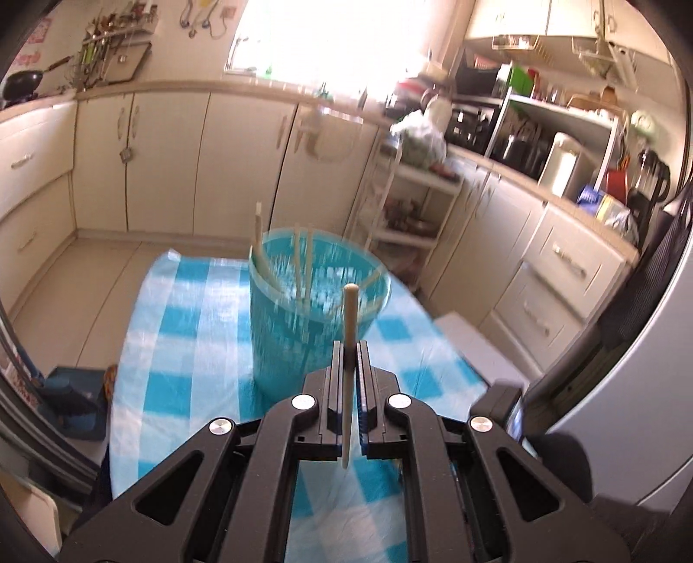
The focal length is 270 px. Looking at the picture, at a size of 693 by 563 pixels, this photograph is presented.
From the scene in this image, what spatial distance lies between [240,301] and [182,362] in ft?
0.463

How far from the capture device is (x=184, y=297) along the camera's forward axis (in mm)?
348

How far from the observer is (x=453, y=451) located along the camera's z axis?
2.59 inches

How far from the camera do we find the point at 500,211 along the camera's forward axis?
875 mm

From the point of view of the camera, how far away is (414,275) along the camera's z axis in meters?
1.312

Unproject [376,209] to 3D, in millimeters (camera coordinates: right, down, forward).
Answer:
(131, -301, 1073)

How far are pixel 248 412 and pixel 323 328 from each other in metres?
0.153

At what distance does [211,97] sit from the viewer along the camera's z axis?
0.771m

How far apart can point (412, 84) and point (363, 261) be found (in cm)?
139.8

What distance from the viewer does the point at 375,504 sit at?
0.196 meters

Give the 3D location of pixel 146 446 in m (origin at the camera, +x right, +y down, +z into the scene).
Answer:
(-0.194, 0.161, 0.167)

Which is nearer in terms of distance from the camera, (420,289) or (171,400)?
(171,400)

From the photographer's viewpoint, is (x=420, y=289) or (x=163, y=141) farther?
(x=420, y=289)

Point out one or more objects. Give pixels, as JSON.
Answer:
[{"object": "teal basket", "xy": [318, 303]}]

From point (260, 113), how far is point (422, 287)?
43.66 inches

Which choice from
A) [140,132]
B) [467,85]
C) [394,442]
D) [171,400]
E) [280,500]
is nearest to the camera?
[280,500]

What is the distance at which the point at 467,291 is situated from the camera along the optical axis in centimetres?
104.1

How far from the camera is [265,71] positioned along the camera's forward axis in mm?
1171
